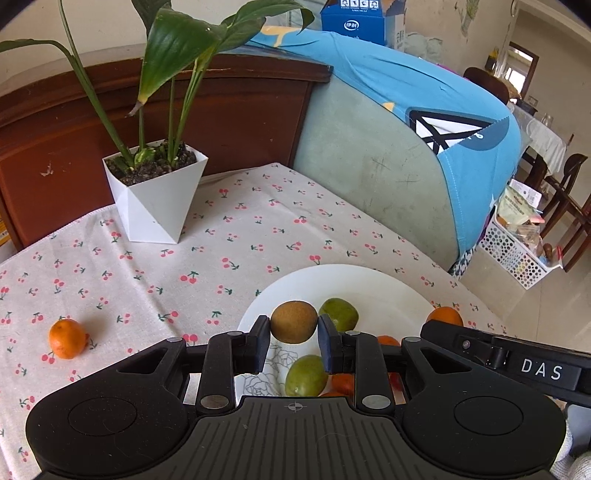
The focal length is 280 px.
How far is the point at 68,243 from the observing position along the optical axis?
227mm

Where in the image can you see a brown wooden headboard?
(74, 140)

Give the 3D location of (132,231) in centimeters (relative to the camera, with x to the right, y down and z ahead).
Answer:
(-16.7, -2.4, 24.3)

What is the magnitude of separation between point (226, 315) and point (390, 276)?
180mm

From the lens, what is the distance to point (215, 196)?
1.124 ft

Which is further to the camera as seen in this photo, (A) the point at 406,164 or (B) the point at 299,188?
(B) the point at 299,188

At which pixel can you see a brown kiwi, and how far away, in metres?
(294, 320), 0.142 metres

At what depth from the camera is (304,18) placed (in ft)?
0.69

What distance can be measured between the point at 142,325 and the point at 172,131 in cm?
16.9

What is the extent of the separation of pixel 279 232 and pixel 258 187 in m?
0.09

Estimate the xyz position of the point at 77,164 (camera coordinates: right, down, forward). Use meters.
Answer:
(-0.229, -0.095, 0.209)

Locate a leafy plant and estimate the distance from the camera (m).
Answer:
(157, 196), 0.215 m

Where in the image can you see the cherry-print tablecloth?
(240, 229)

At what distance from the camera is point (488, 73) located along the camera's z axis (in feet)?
4.05

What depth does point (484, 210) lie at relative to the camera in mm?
300

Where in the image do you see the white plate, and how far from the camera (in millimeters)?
(369, 288), 262 millimeters

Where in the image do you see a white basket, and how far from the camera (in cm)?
[517, 255], 92.1 cm

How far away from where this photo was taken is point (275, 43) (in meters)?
0.40

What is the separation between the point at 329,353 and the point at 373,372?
0.096 ft

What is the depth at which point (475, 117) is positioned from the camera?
0.25 meters

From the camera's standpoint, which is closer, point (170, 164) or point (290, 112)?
point (170, 164)

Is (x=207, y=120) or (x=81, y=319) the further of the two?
(x=207, y=120)

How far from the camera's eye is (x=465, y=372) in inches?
2.60
